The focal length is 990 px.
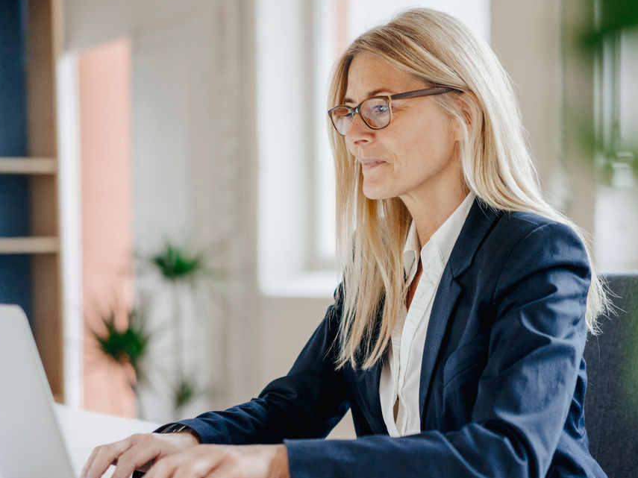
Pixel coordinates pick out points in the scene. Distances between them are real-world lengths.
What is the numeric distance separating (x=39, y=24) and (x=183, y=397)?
5.64 ft

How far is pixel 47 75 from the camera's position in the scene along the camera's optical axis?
3.29 meters

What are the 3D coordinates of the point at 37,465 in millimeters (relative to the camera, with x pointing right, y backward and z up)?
(-262, -940, -212)

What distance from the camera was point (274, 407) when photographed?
4.79ft

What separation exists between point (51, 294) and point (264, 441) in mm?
2094

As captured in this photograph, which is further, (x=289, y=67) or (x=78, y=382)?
(x=78, y=382)

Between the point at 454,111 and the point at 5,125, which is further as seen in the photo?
the point at 5,125

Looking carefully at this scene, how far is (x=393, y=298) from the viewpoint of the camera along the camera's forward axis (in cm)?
147

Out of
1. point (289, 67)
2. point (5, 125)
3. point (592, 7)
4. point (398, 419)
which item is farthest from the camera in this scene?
point (289, 67)

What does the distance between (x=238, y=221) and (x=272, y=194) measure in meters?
0.21

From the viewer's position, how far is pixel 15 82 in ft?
11.0

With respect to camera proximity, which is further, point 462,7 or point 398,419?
point 462,7

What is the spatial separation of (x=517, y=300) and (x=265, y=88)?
10.2ft

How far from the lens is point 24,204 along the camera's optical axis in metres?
3.40

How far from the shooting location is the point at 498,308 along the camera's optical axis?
122 cm

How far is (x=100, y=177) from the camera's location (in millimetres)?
5918

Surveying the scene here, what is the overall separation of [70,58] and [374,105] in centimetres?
468

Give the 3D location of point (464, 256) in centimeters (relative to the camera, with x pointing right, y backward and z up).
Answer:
(19, -131, -2)

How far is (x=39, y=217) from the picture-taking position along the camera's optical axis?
3.38m

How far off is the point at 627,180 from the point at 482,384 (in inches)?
34.3

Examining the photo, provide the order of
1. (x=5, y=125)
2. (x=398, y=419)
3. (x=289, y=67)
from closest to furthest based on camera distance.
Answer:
(x=398, y=419), (x=5, y=125), (x=289, y=67)

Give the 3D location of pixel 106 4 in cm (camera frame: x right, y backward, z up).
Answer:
(-110, -527, 122)

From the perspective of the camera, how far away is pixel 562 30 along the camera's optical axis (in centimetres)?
24
